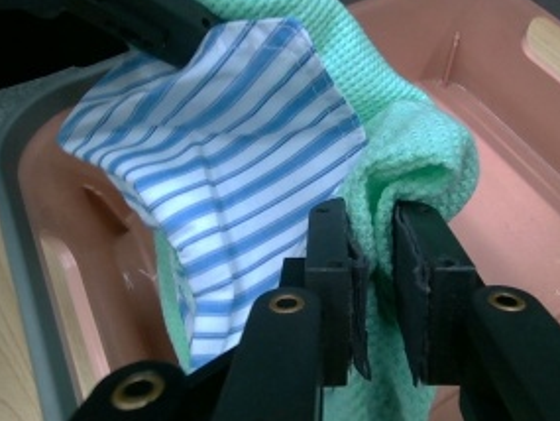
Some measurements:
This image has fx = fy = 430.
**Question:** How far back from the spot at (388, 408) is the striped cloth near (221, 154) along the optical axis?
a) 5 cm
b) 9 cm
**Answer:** a

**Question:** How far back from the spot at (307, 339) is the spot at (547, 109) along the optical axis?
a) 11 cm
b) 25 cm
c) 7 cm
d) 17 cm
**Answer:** d

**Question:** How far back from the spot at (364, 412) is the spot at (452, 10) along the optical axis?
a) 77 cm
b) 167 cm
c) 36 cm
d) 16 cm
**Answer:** d

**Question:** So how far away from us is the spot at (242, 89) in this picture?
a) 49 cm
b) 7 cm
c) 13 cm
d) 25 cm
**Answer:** c

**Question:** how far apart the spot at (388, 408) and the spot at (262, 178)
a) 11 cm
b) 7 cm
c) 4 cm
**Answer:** b

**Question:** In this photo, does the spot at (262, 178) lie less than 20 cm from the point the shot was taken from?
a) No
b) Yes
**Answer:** b

